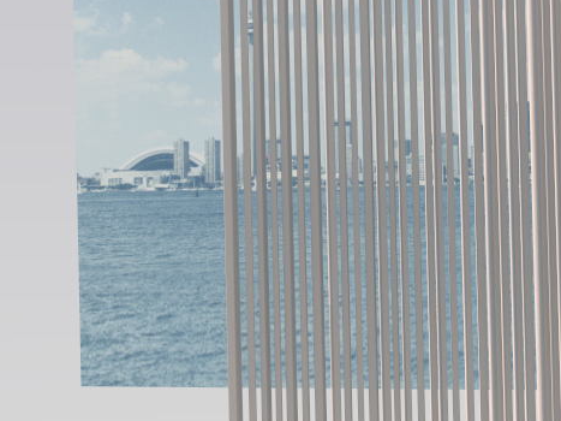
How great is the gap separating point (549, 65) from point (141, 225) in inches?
1215

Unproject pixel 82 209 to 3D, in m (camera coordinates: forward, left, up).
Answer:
(32.99, 6.17, 0.02)

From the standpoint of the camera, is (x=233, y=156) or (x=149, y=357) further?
(x=149, y=357)

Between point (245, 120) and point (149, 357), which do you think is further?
point (149, 357)

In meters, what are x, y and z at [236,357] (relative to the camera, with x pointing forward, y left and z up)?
(2.03, 0.08, -0.28)

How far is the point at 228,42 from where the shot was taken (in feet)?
6.61

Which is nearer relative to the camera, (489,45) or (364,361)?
(489,45)

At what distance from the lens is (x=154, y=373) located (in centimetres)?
3277

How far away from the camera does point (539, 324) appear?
7.59 feet

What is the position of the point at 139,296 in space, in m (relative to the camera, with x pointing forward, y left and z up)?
(32.77, 4.33, -2.64)

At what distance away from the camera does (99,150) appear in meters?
32.9

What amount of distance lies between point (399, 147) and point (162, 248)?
30753 millimetres

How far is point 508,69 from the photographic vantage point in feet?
7.44

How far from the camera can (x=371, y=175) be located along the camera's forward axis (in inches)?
84.1

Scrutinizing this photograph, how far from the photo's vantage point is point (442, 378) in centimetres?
220

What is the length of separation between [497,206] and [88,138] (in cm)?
3143

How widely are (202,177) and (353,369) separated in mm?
7344

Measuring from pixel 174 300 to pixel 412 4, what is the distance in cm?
3083

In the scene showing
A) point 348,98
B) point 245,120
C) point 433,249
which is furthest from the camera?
point 348,98

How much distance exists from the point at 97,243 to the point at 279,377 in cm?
3140

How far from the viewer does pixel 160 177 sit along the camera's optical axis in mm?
32620

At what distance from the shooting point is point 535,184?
91.1 inches

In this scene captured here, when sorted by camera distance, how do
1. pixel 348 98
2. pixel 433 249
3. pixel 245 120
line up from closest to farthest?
1. pixel 245 120
2. pixel 433 249
3. pixel 348 98
